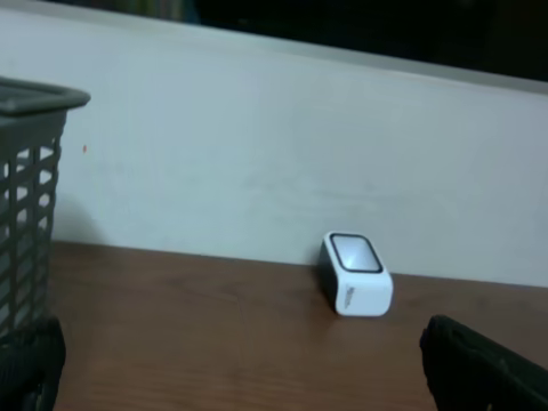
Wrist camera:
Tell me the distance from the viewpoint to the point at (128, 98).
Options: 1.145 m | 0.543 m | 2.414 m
0.543 m
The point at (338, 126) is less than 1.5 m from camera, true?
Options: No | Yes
Yes
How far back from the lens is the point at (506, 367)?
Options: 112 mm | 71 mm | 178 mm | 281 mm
71 mm
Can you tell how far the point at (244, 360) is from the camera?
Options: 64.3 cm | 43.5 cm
43.5 cm
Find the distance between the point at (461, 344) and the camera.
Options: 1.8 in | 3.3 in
3.3 in
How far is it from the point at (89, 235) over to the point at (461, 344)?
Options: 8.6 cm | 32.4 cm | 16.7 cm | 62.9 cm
62.9 cm
